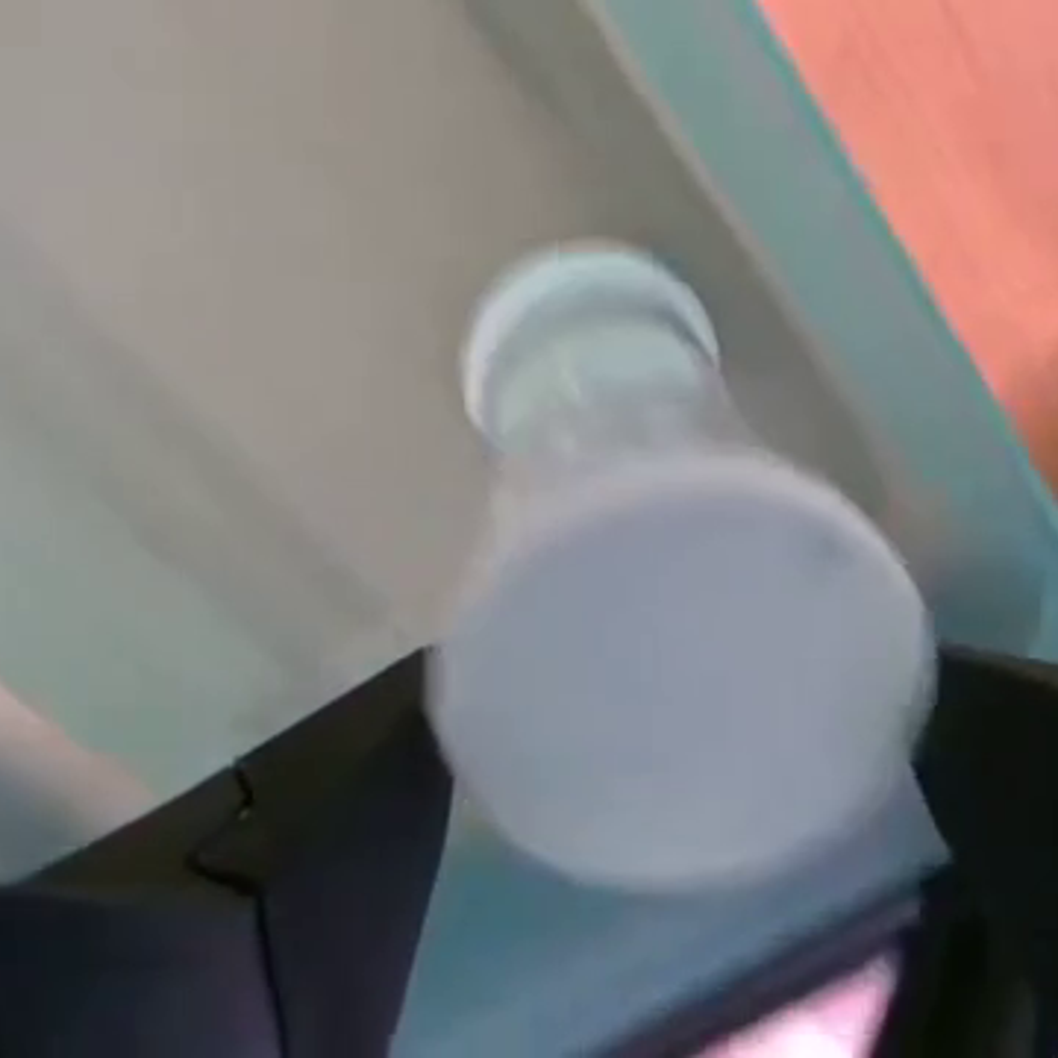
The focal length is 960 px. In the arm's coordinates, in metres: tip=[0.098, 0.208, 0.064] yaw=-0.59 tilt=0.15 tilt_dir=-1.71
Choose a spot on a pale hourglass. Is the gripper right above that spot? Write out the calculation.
Pale hourglass: pixel (665, 648)
Going straight down, the gripper lands at: (694, 687)
Gap right in the picture ≈ -0.006 m
Gap up in the picture ≈ 0.019 m
Picture right, in the arm's axes = (cos(yaw), sin(yaw)) = (cos(-0.59), sin(-0.59)) = (0.831, -0.556)
Picture up, in the arm's axes = (-sin(yaw), cos(yaw)) = (0.556, 0.831)
Move = gap right * picture right + gap up * picture up = -0.006 * (0.831, -0.556) + 0.019 * (0.556, 0.831) = (0.006, 0.019) m
Target = tip + move = (0.098, 0.208) + (0.006, 0.019) = (0.104, 0.227) m
Distance to move = sqrt(0.006^2 + 0.019^2) = 0.01992 m
Lined up (within 0.02 m)? 0.01992 < 0.02, so yes
